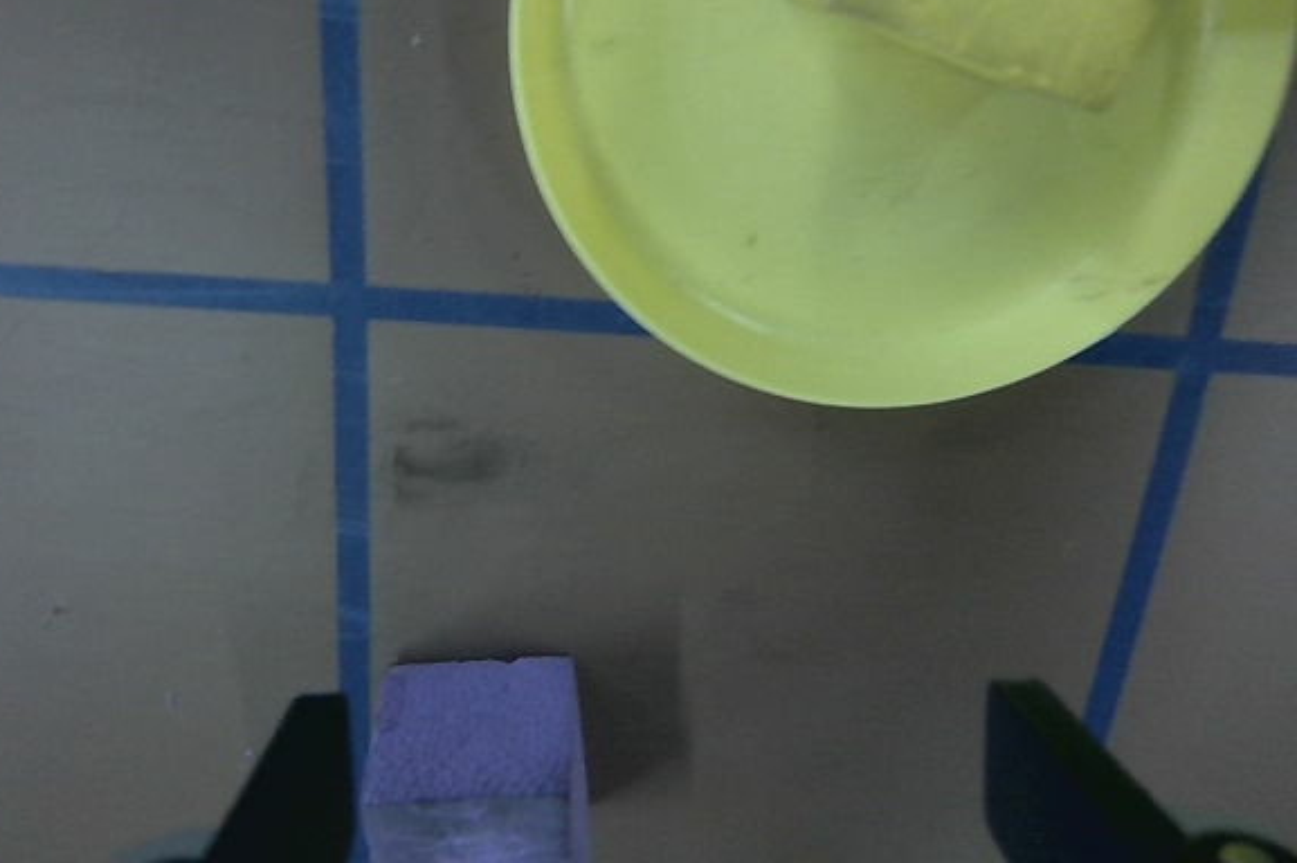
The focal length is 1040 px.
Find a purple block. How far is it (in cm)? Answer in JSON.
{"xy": [475, 774], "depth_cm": 27.8}
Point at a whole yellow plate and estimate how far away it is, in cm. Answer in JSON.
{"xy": [855, 223], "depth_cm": 27.4}
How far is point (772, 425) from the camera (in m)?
0.297
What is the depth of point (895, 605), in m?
0.317
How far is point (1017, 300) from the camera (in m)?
0.275
